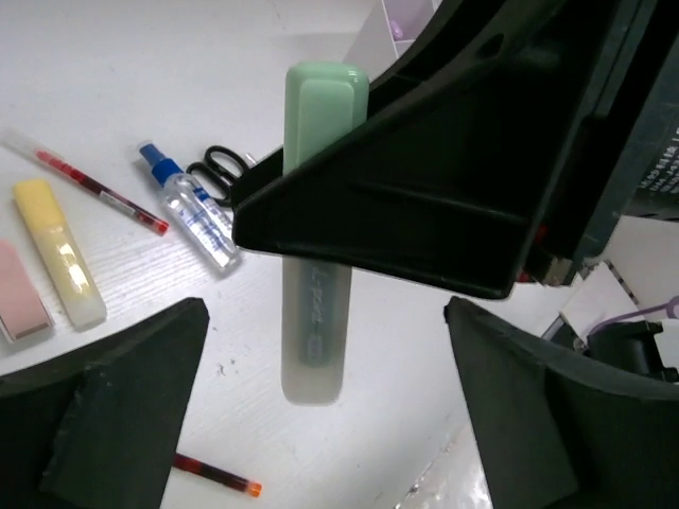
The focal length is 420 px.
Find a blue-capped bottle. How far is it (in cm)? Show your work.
Pixel: (196, 212)
Opposite edges: (140, 145), (237, 261)
Span in the image = sqrt((237 - 140)**2 + (261 - 145)**2) = 151 px
True span ~ 13.2 cm
Depth = focal length * true span / span in the image = 420 * 13.2 / 151 = 36.7 cm
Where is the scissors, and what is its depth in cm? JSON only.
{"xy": [220, 175], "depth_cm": 40.1}
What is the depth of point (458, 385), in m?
0.449
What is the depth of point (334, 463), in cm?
35.1
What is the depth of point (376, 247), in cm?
11.9
